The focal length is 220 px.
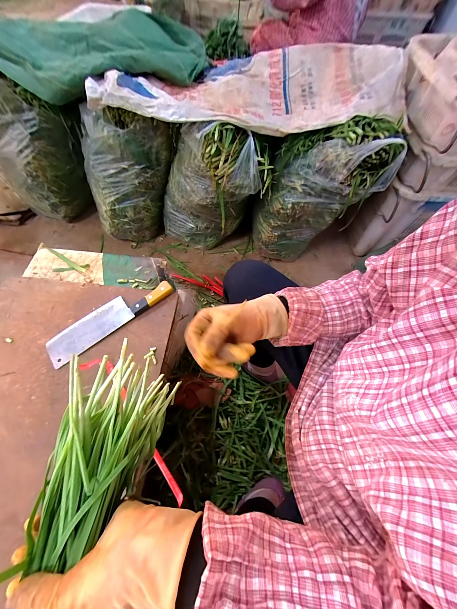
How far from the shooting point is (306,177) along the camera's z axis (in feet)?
2.182

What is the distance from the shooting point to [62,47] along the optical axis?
2.034 feet

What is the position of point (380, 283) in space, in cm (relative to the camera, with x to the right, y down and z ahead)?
(19.6, -2.7, 28.0)

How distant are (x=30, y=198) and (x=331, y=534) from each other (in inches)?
56.66

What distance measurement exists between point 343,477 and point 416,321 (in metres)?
0.221

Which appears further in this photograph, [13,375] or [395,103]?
[395,103]

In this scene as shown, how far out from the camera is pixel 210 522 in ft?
0.681

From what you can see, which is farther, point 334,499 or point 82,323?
point 82,323

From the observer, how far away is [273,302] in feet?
1.086

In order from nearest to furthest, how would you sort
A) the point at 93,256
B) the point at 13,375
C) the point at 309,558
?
the point at 309,558, the point at 13,375, the point at 93,256

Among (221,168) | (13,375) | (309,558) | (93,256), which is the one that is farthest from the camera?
(221,168)

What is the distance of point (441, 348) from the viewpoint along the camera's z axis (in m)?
0.192

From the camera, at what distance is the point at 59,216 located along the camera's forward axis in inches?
41.03

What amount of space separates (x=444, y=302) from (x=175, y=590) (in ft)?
1.066

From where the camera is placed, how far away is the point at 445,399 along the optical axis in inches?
5.63

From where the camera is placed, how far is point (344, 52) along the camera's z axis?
667mm

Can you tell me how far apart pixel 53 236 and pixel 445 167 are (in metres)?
1.491

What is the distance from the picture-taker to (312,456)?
0.303 metres

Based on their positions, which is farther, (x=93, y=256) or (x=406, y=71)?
(x=406, y=71)

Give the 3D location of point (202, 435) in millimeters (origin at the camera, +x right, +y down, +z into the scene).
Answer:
(-70, 359, 594)

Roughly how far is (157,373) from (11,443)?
0.846 feet

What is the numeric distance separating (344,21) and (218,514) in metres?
1.868

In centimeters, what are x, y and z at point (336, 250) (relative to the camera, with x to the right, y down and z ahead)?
(51.6, -25.8, 103.6)
